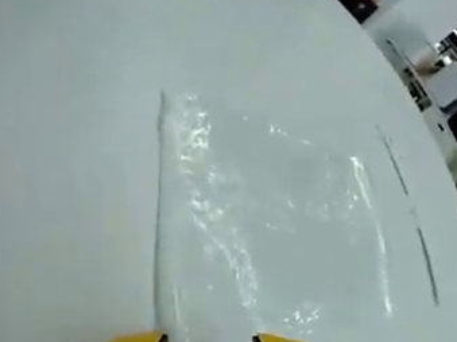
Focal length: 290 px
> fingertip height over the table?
0.7 inches
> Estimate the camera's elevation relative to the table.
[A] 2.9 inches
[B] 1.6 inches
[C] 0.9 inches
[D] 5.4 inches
D
